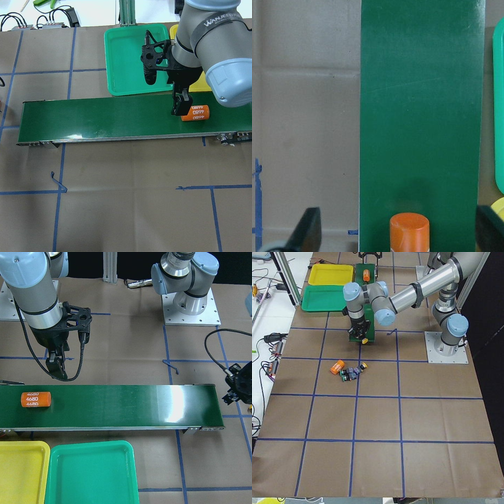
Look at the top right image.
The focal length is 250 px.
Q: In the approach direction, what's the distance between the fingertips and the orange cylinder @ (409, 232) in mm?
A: 108mm.
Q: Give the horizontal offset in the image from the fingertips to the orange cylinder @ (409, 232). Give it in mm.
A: 21mm right.
